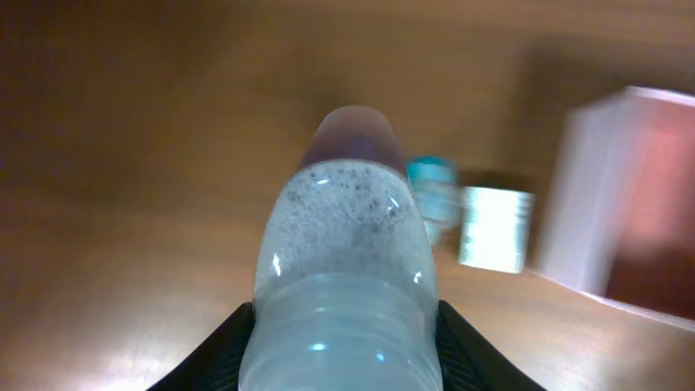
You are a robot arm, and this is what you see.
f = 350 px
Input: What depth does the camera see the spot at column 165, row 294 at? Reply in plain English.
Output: The spot at column 165, row 294 sits about 42.0 centimeters away.
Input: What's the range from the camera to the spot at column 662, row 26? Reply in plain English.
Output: 39.3 centimeters or so.
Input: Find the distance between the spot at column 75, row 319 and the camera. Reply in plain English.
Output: It's roughly 42.6 centimeters from the lens.
